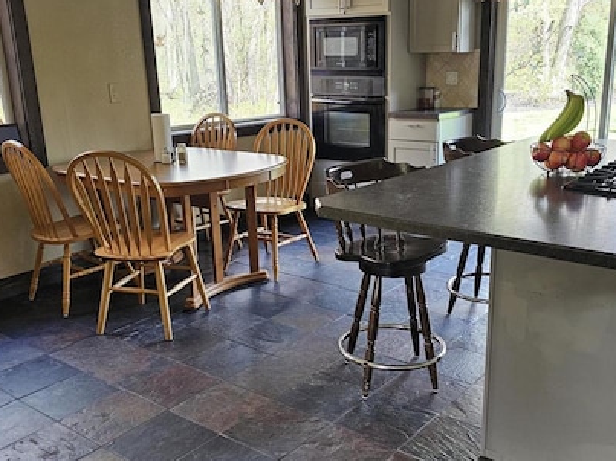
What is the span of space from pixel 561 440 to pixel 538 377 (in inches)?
8.2

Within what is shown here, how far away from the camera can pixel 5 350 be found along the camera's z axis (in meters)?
3.08

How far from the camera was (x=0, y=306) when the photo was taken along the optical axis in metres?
3.66

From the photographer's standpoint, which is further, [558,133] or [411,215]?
[558,133]

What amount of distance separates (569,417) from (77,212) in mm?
3119

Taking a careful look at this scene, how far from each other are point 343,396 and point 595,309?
3.67ft

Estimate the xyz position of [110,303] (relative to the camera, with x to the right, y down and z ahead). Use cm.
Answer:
(-108, 40, 364)

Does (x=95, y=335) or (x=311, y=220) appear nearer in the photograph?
(x=95, y=335)

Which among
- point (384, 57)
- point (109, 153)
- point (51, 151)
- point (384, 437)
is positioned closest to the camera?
point (384, 437)

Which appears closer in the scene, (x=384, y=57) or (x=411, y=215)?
(x=411, y=215)

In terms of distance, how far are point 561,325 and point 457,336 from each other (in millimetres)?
1227

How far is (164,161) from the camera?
3672mm

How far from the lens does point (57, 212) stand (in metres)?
3.98

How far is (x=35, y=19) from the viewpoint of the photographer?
3.69 metres

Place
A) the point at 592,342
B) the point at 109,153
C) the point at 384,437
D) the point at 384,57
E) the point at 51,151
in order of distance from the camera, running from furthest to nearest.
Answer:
the point at 384,57 > the point at 51,151 > the point at 109,153 > the point at 384,437 > the point at 592,342

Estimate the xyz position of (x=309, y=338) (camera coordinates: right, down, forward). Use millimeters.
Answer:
(10, 511, 3059)

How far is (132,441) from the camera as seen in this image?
2.29m

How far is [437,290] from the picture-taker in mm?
3581

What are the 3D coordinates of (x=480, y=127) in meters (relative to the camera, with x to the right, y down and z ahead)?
(1.37, -0.82, 5.06)

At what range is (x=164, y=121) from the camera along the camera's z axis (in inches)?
145

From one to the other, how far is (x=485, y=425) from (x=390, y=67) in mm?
3405

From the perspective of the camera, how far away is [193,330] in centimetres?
321

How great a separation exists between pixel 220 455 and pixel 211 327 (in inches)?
43.7
